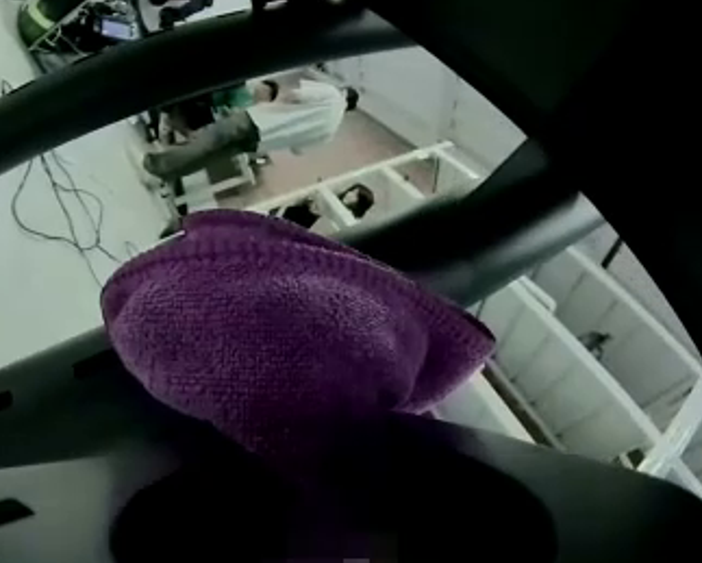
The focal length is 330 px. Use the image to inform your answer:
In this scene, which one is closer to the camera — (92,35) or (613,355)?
(92,35)

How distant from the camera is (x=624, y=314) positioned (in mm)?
1282

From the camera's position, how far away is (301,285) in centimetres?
8.9

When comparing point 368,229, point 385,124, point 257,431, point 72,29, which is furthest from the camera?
point 385,124

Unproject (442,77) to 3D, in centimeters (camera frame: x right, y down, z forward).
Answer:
(100.8, -219.7, 310.9)

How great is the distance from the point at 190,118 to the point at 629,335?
3.083 m

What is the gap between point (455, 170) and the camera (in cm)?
201.6

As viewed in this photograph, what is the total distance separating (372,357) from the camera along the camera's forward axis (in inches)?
3.68

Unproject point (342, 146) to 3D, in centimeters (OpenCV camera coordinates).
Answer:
(-9.5, -151.1, 350.1)

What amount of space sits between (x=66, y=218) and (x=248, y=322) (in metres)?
1.097

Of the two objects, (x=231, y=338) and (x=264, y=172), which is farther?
(x=264, y=172)

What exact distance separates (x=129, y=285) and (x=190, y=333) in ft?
0.089

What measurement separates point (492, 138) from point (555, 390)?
2.506m

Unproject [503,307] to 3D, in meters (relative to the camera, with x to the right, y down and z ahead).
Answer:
(0.709, 0.130, 1.470)

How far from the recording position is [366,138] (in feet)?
11.908

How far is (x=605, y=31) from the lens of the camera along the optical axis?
0.275 ft

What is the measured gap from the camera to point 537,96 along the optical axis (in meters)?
0.124

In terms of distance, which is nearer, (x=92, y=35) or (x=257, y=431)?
(x=257, y=431)

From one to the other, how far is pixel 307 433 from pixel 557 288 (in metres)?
1.942

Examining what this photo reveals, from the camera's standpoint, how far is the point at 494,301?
151.2 cm

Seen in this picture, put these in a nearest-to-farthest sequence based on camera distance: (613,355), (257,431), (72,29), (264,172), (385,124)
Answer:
(257,431)
(72,29)
(613,355)
(264,172)
(385,124)

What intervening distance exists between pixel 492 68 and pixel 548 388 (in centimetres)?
161.4

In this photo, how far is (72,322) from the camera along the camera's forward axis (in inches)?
26.59
